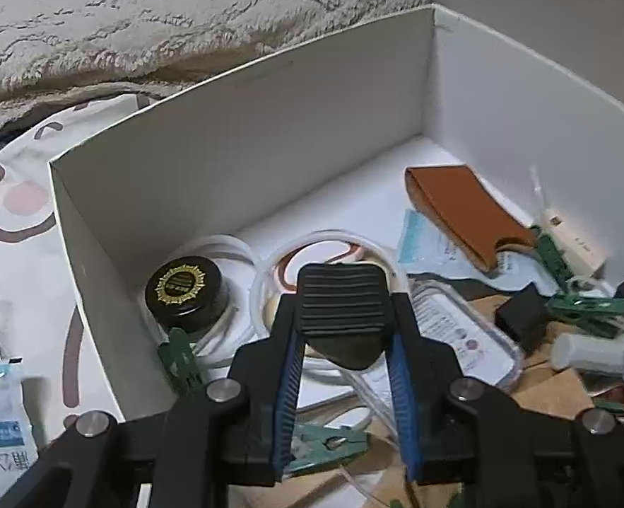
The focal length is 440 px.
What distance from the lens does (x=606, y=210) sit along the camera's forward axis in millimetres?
220

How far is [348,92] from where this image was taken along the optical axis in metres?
0.264

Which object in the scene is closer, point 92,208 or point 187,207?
point 92,208

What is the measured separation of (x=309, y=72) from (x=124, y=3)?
27.6 cm

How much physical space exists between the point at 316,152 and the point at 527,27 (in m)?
0.431

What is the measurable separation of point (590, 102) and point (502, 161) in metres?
0.090

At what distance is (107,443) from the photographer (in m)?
0.069

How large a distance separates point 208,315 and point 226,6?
27.7 centimetres

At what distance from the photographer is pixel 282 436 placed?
7.9 centimetres

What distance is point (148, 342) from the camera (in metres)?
0.220

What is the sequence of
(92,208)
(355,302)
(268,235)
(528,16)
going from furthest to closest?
1. (528,16)
2. (268,235)
3. (92,208)
4. (355,302)

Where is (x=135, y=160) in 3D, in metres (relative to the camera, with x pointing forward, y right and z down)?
(0.211, -0.093, -0.046)

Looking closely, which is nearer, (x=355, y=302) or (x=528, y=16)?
(x=355, y=302)

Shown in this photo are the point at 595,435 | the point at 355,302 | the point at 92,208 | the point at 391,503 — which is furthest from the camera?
the point at 92,208

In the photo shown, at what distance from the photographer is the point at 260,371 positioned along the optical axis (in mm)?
91

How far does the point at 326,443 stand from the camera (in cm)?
18.4

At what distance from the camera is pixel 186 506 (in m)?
0.056

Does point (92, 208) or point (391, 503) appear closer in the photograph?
point (391, 503)

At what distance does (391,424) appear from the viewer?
186 millimetres

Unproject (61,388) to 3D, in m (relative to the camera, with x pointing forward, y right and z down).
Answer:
(0.227, -0.153, 0.086)

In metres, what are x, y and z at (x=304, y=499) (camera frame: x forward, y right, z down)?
(0.184, -0.005, 0.118)

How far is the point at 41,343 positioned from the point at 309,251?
188 millimetres

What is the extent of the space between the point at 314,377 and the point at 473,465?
0.149 m
